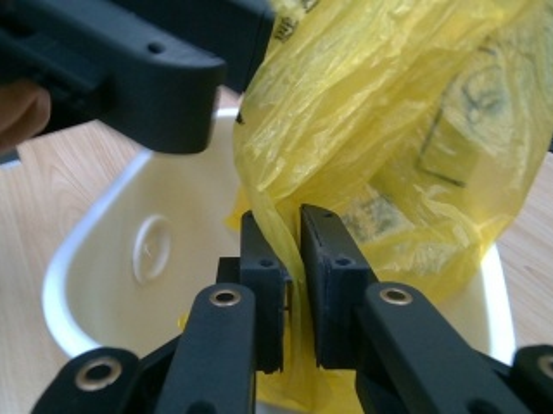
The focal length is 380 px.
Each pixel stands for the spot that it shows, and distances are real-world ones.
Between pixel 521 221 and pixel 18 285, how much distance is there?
431mm

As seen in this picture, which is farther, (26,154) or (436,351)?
(26,154)

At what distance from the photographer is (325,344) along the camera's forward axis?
0.081 m

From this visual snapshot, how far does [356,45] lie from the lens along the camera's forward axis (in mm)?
97

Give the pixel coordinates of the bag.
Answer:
(406,130)

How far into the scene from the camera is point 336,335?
3.15 inches

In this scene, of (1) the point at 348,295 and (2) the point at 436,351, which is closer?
(2) the point at 436,351

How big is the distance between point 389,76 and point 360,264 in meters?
0.052

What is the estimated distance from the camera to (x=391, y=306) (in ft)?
0.228

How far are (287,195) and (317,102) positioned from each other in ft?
0.083

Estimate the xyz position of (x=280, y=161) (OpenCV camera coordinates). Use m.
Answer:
(0.001, -0.012, 0.097)

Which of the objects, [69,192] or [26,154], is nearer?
[69,192]

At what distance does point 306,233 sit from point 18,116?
11.9 centimetres

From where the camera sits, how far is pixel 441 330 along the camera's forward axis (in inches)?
2.48

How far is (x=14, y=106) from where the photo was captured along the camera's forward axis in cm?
12.9

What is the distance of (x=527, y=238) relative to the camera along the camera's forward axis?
13.25 inches

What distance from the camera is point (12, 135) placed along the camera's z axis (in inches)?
5.42

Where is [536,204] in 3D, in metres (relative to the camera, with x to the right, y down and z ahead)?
(0.246, -0.002, 0.369)
